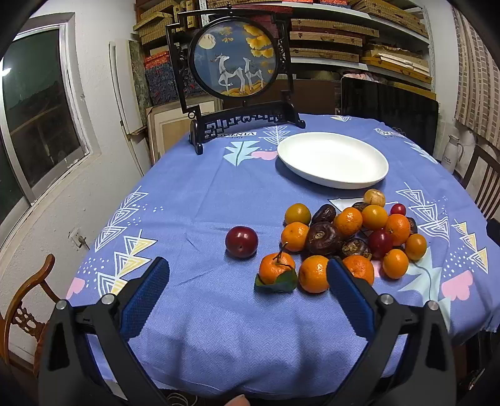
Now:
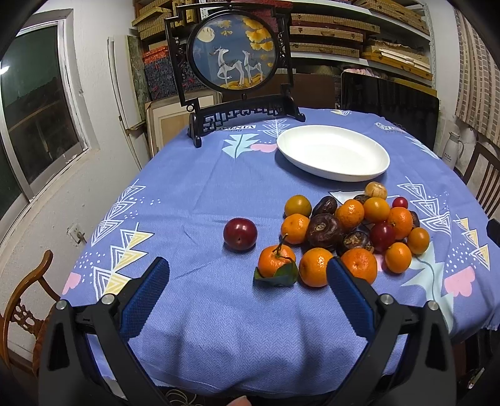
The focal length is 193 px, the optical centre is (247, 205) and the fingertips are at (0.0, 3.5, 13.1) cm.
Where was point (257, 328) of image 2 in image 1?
[258, 332]
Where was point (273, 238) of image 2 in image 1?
[274, 245]
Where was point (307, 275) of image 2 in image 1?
[306, 282]
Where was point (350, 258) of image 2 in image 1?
[348, 265]
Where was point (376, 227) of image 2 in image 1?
[374, 234]
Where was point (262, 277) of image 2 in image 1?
[263, 284]
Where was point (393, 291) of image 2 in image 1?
[392, 294]
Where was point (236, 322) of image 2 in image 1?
[237, 326]
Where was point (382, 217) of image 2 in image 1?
[379, 225]
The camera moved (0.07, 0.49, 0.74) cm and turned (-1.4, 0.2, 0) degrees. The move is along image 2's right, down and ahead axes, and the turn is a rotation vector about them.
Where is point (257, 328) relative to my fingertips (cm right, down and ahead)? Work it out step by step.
Same point in image 1: (258, 332)
Lens distortion: too large to triangulate
Depth by eye ≈ 15.5 cm
Right of the camera ≈ 1.0 cm
Down from the camera ≈ 11.6 cm
Offset = (right, down, depth) − fingertips = (1.0, 11.6, 15.5) − (0.0, 3.5, 13.1) = (1.0, 8.1, 2.4) cm
Between the fingers? no
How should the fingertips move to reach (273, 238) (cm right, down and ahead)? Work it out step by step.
Same point in image 1: (274, 245)
Lens distortion: small
With the camera's turn undone = (274, 245) rotated by (1.4, -0.2, 0) degrees = (273, 240)
Shift in y = 240 − 238 = 2 px, too small to triangulate
Depth by eye ≈ 24.7 cm
Right of the camera = (x − centre x) × depth ÷ focal length = (273 − 247) × 24.7 ÷ 193 = 3.3 cm
Down from the camera = (y − centre y) × depth ÷ focal length = (238 − 205) × 24.7 ÷ 193 = 4.2 cm
Offset = (right, down, depth) − fingertips = (3.3, 4.2, 24.7) − (0.0, 3.5, 13.1) = (3.3, 0.7, 11.6) cm
Between the fingers? no
